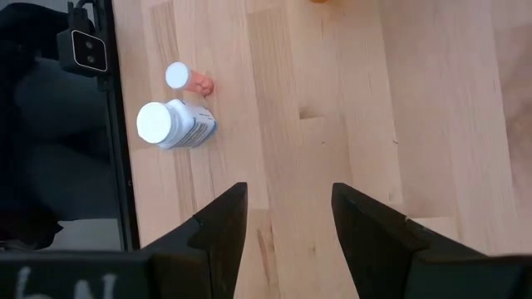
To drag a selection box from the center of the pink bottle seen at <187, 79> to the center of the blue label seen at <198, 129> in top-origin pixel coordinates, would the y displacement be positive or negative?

positive

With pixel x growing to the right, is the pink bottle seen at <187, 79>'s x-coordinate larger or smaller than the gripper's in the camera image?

smaller

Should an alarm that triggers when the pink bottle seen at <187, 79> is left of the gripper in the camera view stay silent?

no

